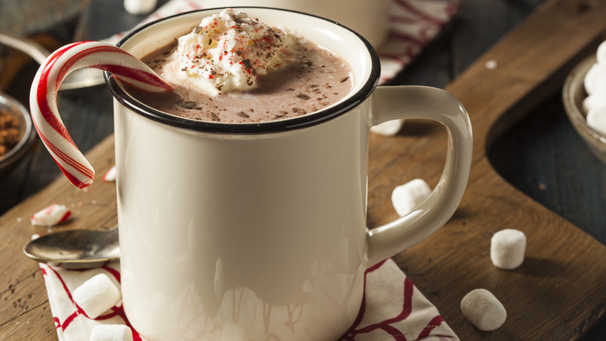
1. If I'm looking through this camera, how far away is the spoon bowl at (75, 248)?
Depth: 433 mm.
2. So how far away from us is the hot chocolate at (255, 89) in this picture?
Its depth is about 367 mm.
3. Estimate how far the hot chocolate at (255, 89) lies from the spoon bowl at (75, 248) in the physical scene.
Around 107 mm, point to point.
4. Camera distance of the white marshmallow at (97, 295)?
I'd say 406 mm.
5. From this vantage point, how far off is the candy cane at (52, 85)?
Roughly 346 mm from the viewpoint.
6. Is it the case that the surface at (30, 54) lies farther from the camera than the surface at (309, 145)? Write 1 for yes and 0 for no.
1
